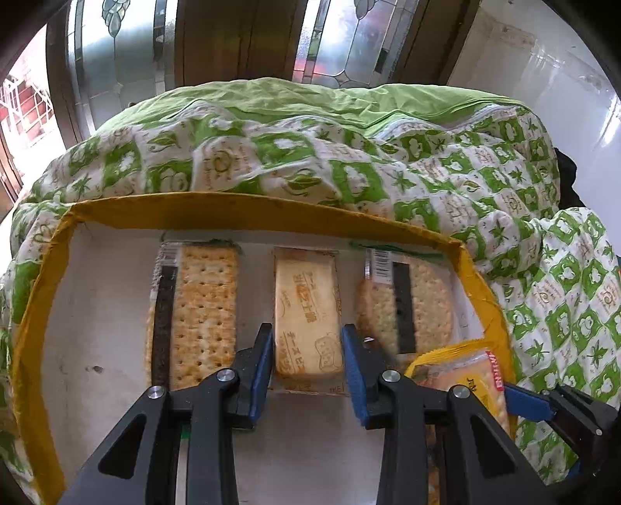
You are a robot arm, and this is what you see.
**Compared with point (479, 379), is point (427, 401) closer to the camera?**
Yes.

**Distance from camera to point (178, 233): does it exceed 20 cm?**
No.

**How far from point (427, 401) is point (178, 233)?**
15 cm.

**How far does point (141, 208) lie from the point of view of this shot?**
11 cm.

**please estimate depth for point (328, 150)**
17 cm.

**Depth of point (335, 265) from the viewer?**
14 cm.

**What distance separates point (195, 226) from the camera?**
13 cm.

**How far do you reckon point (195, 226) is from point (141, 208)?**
4 cm.

